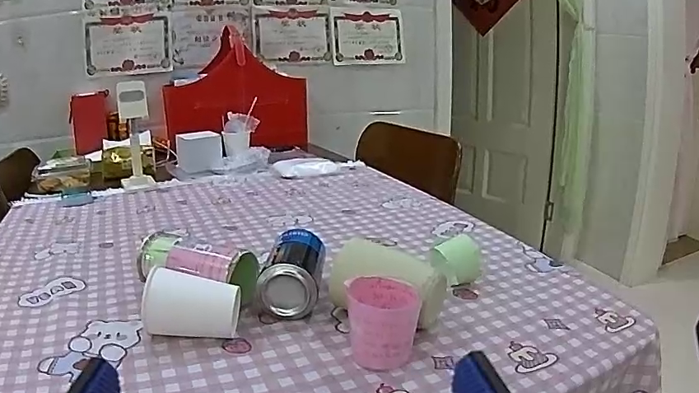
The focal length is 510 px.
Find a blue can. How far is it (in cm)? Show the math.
Position in the image: (290, 276)
Opposite edges: (262, 269), (320, 277)
Apparent size = √((320 - 262)² + (277 - 269)²) = 59 px
True size ≈ 6.1 cm
Distance = focal length · true size / apparent size = 510 · 6.1 / 59 = 52.7 cm
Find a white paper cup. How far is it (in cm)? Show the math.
Position in the image: (189, 306)
Opposite edges: (142, 298), (238, 310)
Apparent size = √((238 - 142)² + (310 - 298)²) = 97 px
True size ≈ 9.3 cm
Distance = focal length · true size / apparent size = 510 · 9.3 / 97 = 48.9 cm
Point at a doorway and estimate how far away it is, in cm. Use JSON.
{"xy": [505, 72], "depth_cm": 239.0}
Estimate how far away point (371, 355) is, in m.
0.429
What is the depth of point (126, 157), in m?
1.180
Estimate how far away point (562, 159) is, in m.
2.267
